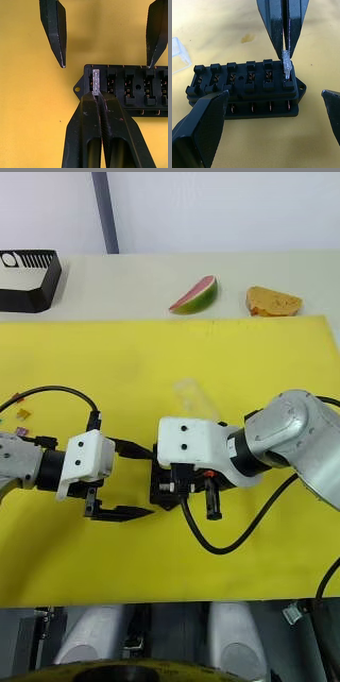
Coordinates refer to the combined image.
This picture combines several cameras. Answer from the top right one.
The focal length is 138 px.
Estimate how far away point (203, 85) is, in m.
0.109
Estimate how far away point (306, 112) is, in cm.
11.1
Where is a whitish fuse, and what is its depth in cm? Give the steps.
Location: (287, 66)
Edge pixels: (285, 50), (289, 78)
Apparent span = sqrt((289 - 285)**2 + (78 - 50)**2) = 28 px
Physical span ~ 2.0 cm
Depth = focal length * physical span / apparent span = 138 * 2.0 / 28 = 9.9 cm
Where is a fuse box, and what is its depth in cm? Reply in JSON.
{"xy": [245, 89], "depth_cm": 9.9}
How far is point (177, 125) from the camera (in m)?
0.062
